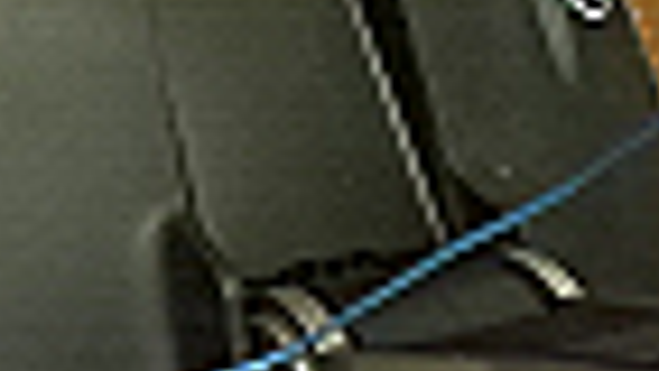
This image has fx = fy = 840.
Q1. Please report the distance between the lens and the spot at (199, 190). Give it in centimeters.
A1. ~52.7 cm.

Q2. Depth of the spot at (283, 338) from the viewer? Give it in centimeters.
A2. ~41.7 cm.

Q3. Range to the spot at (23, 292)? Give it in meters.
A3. ~0.434 m.

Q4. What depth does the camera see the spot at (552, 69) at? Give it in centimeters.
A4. ~65.7 cm.

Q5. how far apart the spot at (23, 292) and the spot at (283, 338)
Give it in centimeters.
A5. ~14.0 cm.

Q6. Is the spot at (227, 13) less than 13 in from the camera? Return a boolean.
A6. False

